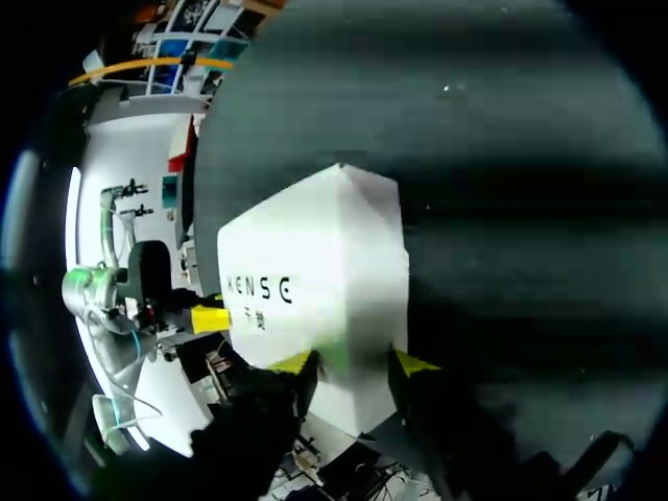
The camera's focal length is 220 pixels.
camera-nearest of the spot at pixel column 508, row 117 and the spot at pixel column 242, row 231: the spot at pixel column 508, row 117
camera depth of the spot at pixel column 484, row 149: 7.7 centimeters
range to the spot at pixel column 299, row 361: 9.0 centimeters
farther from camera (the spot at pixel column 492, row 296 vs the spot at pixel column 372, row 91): the spot at pixel column 372, row 91
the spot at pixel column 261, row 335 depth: 14.5 centimeters
